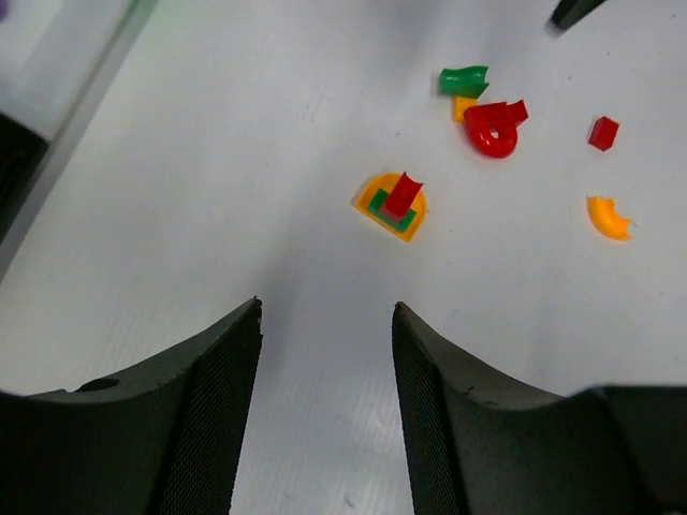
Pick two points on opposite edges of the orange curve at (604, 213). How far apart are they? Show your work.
Real size ~ 4.5 cm
Edges: (591, 196), (626, 241)
Apparent size = sqrt((626 - 591)**2 + (241 - 196)**2) = 57 px
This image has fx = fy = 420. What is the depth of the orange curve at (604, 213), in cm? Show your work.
Distance from the camera = focal length * real size / apparent size = 420 * 4.5 / 57 = 33.2 cm
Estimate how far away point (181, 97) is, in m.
0.30
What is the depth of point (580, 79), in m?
0.36
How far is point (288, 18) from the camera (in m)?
0.33
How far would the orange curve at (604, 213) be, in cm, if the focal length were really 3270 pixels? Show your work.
Distance from the camera = focal length * real size / apparent size = 3270 * 4.5 / 57 = 258.2 cm
